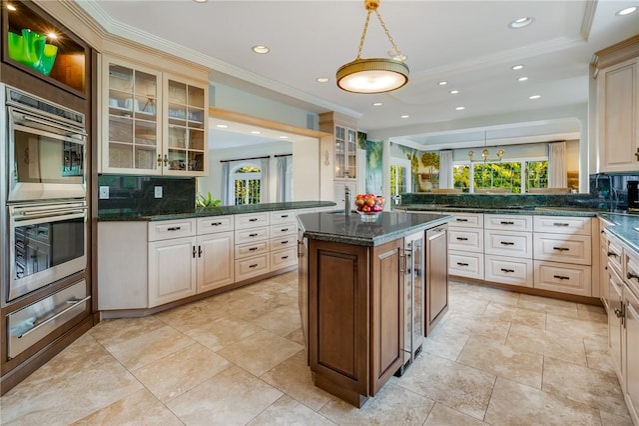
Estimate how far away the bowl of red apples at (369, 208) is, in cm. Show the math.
Endpoints: (355, 205), (384, 205)
True span ≈ 22.4 cm
Span in pixels = 384 - 355 = 29 px
Focal length ≈ 320 px
Distance = focal length × true span / span in pixels = 320 × 22.4 / 29 = 247.2 cm
